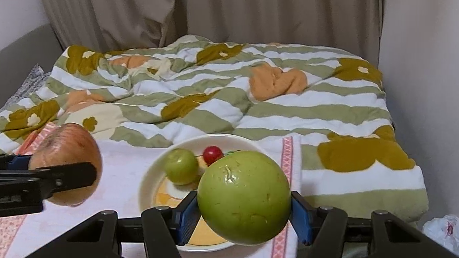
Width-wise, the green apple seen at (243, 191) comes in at 4.7 centimeters.
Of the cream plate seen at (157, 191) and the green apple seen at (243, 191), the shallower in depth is the green apple.
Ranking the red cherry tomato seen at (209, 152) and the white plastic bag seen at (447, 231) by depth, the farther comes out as the white plastic bag.
